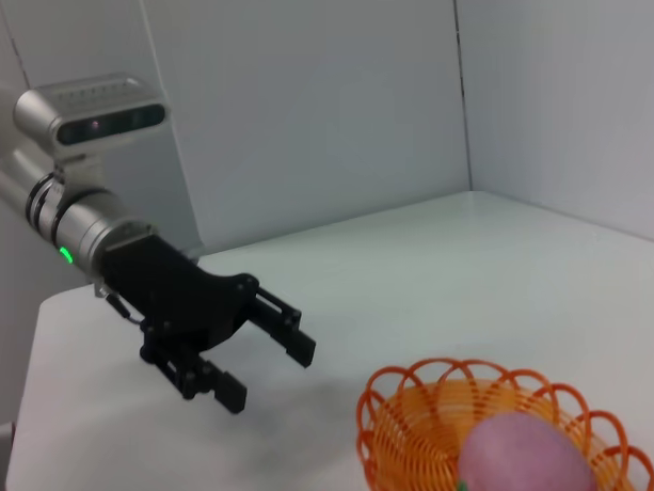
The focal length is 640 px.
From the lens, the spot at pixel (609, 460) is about 306 mm away.
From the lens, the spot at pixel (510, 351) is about 485 mm away.
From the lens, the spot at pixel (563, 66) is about 721 mm away.
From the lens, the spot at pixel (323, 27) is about 849 mm away.
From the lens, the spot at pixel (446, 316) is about 558 mm away.
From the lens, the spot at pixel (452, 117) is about 935 mm away.
